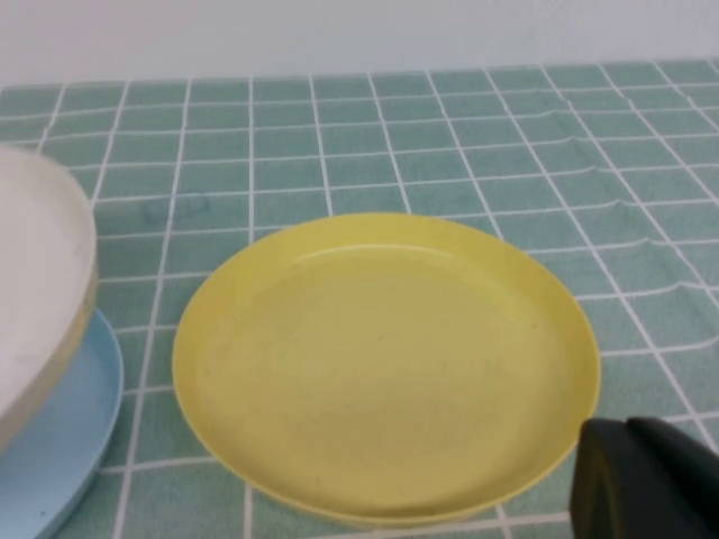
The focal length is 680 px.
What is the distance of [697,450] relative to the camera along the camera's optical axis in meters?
0.099

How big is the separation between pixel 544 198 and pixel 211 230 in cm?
20.2

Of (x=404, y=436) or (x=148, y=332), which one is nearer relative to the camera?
(x=404, y=436)

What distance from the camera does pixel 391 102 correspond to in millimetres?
500

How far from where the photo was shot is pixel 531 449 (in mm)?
281

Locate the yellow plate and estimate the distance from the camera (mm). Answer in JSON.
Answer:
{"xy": [381, 361], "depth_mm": 320}

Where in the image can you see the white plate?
[34,292]

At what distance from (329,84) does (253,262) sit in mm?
212

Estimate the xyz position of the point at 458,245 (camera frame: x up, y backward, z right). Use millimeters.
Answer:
(18, -374, 60)

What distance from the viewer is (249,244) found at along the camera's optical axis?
380 mm

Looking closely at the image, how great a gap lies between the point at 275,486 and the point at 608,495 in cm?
19.4

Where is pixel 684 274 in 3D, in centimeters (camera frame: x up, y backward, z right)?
(0.1, -37.4, 18.2)

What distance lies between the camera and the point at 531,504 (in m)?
0.269

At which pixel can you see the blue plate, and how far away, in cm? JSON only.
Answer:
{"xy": [56, 437], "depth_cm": 28.9}

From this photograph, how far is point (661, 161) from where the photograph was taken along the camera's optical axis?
453 millimetres

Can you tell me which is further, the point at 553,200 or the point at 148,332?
the point at 553,200

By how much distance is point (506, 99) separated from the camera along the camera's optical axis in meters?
0.506

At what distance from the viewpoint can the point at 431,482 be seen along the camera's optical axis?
27.3 cm

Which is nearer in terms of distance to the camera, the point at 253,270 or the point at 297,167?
the point at 253,270

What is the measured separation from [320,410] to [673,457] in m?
0.213
